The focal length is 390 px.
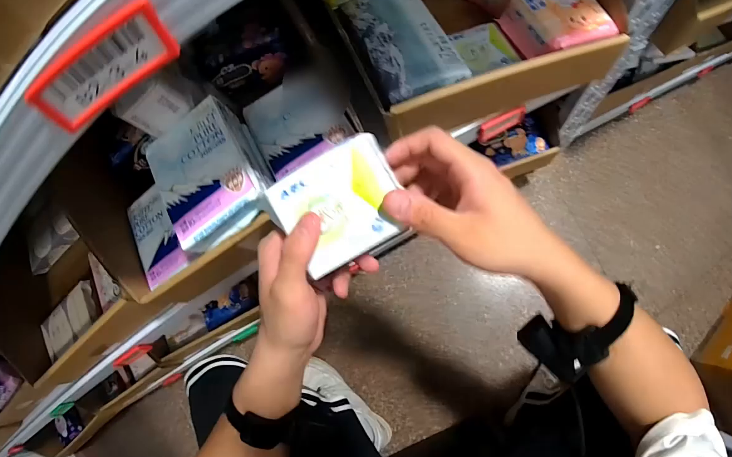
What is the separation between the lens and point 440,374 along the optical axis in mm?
846

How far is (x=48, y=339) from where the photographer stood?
17.56 inches

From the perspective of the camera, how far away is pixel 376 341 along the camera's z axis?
2.967 ft

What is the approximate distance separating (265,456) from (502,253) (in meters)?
0.280

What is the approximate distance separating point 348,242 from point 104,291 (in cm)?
38.0

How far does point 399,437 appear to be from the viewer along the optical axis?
843 millimetres

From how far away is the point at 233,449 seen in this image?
0.298 meters

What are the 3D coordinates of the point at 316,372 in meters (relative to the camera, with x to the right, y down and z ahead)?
(-0.119, 0.334, 0.860)

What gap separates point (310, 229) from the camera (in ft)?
0.845

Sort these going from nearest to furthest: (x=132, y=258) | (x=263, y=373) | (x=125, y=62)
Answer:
(x=125, y=62)
(x=263, y=373)
(x=132, y=258)

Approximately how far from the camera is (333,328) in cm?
93.6

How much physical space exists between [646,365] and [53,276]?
2.751 ft

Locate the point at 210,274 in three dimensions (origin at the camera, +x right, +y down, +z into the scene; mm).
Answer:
(-197, 54, 462)

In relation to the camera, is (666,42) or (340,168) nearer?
(340,168)

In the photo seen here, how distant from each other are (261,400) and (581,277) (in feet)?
0.913

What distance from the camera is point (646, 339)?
242 mm

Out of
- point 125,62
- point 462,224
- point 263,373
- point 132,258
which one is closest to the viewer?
point 125,62

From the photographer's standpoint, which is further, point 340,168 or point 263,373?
point 263,373

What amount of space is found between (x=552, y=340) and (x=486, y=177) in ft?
0.533

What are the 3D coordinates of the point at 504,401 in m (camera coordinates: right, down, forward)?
(0.320, 0.394, 0.788)

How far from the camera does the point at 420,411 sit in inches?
33.33

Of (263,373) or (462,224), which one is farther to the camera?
(263,373)

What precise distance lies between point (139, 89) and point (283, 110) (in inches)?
6.30
